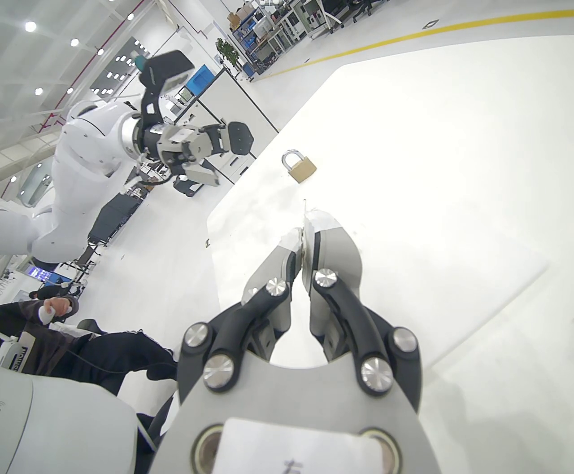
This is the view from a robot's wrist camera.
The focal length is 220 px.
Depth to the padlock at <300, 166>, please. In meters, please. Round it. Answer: 0.39 metres
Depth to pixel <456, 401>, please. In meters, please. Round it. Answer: 0.13 metres
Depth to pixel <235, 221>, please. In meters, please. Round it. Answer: 0.51 metres
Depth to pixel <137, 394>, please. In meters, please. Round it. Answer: 1.75 metres
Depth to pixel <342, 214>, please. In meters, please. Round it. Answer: 0.29 metres
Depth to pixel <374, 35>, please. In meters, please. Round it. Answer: 2.75 metres
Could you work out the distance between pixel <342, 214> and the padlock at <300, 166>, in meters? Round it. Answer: 0.15 metres
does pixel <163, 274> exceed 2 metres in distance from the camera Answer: Yes
